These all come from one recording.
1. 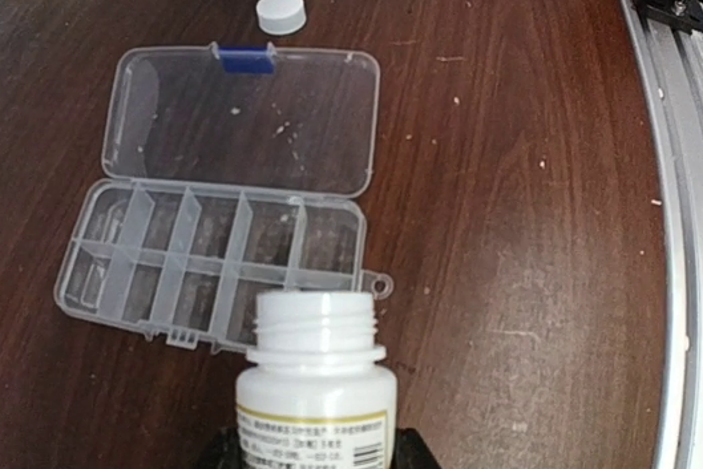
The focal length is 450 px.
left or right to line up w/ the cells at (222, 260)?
Left
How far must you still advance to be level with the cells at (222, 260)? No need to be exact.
About 0.09 meters
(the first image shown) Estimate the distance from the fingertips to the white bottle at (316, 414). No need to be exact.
About 0.03 meters
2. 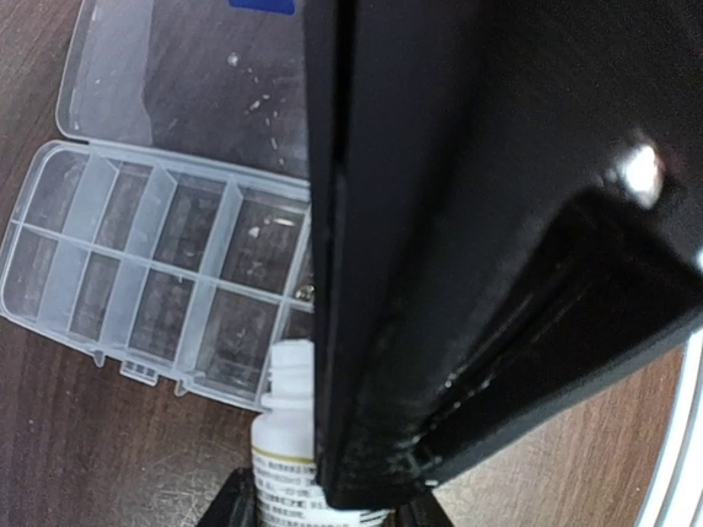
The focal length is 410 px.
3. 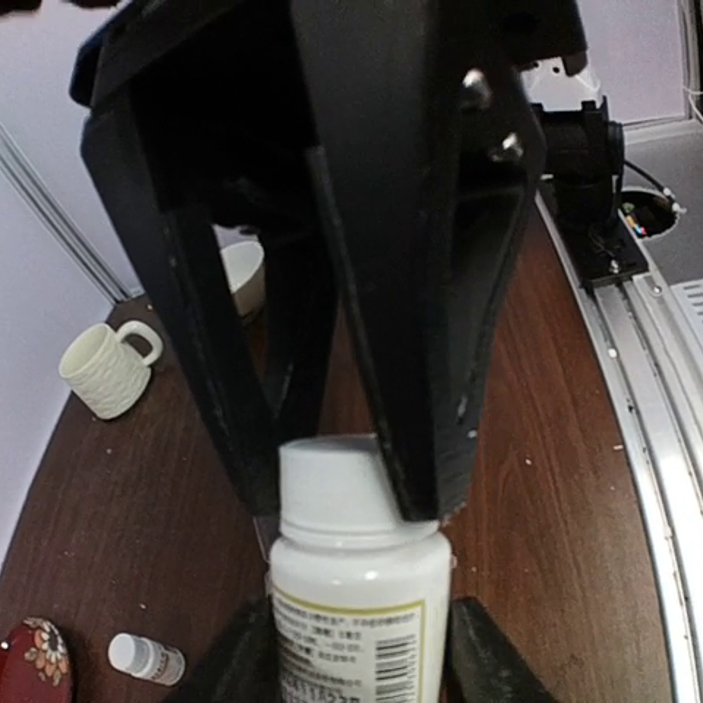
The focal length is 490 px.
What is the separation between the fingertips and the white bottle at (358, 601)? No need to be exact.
About 0.03 meters
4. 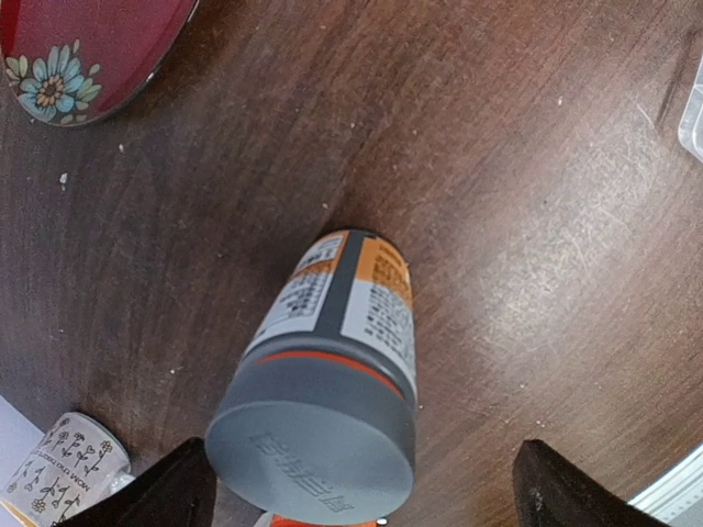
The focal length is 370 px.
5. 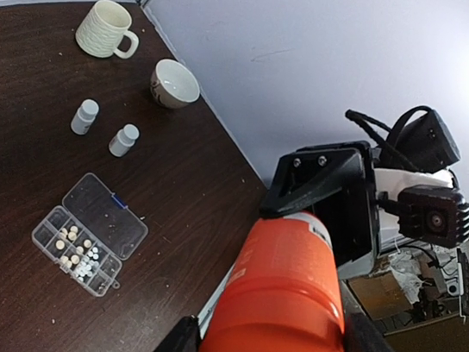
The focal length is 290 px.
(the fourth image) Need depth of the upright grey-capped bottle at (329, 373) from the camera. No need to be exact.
About 0.08 meters
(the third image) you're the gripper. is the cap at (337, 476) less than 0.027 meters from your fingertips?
Nope
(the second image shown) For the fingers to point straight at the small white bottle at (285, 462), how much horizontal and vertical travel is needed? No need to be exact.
Left 0.01 meters / up 0.02 meters
